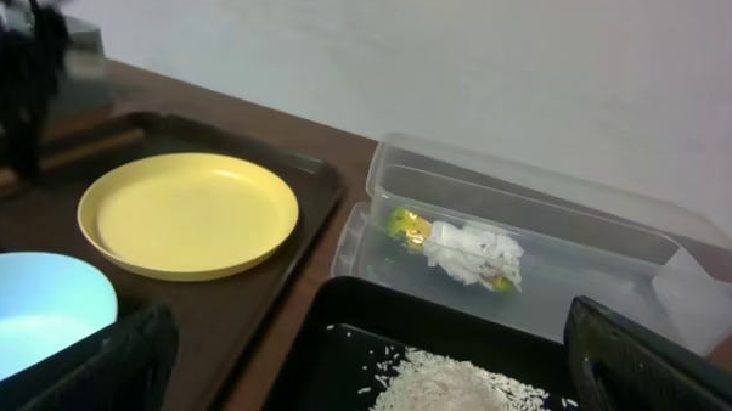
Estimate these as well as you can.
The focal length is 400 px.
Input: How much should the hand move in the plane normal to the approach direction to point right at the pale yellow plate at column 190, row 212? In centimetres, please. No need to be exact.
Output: Move 17 cm to the left and 10 cm down.
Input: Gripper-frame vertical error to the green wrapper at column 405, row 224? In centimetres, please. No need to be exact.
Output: The gripper's vertical error to the green wrapper at column 405, row 224, expressed in its own frame, is 11 cm down.
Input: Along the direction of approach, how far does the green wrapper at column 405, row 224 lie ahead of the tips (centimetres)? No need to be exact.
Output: Around 26 cm forward.
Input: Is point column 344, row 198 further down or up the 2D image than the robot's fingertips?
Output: Point column 344, row 198 is further up in the 2D image.
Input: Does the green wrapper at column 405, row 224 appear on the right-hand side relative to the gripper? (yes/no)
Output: Yes.
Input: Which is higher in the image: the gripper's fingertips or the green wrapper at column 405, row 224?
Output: The green wrapper at column 405, row 224 is higher in the image.
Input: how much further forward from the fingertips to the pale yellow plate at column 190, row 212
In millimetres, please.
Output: Approximately 262 mm.
